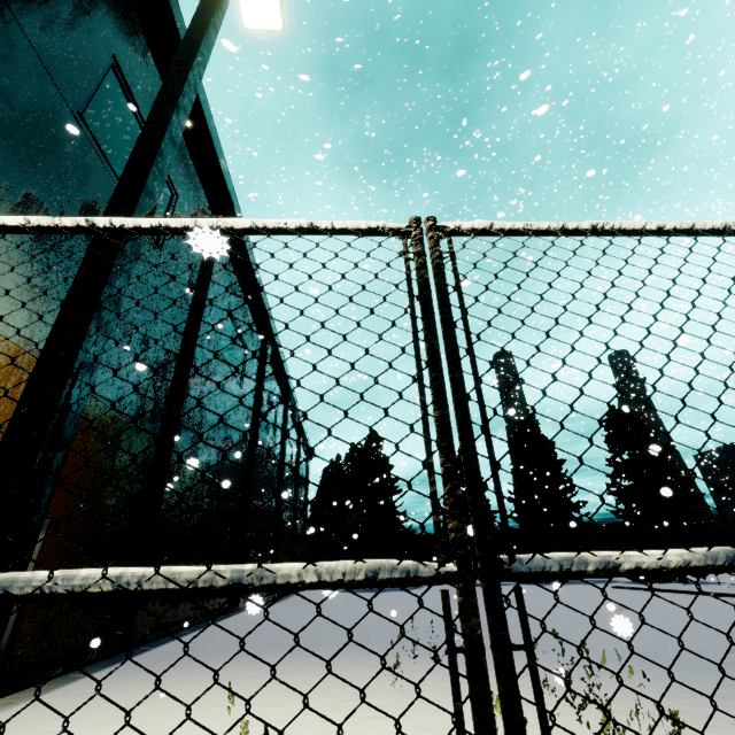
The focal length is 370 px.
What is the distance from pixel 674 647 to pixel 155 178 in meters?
10.9

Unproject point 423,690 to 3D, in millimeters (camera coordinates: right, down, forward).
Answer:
(773, 4488, 5102)

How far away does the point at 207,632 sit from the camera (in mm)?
11023

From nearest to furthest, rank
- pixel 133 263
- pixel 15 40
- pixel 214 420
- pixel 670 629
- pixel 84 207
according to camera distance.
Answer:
pixel 133 263
pixel 15 40
pixel 84 207
pixel 670 629
pixel 214 420

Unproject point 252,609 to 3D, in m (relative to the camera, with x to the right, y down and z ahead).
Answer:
(-1.01, 2.12, 3.22)

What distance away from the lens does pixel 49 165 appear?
711cm

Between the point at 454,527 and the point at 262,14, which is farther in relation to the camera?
the point at 262,14

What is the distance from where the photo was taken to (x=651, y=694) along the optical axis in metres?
4.67

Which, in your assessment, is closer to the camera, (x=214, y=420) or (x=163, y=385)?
(x=163, y=385)

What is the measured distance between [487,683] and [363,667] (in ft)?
22.7

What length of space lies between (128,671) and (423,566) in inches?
349

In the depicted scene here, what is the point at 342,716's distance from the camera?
434 cm

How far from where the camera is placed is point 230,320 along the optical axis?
18.5 meters

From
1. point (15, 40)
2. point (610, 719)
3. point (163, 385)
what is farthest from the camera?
point (163, 385)

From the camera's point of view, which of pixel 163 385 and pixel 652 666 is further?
pixel 163 385

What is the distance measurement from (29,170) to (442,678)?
11.1 m

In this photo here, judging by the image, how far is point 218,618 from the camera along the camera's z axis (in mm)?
14266

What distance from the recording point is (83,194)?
8.01 meters

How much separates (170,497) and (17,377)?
18.9ft

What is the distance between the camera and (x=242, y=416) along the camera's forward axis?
795 inches

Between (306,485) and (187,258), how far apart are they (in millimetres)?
40981

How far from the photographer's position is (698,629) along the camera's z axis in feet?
28.2

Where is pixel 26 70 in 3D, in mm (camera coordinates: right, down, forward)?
(-6124, -5339, 6609)
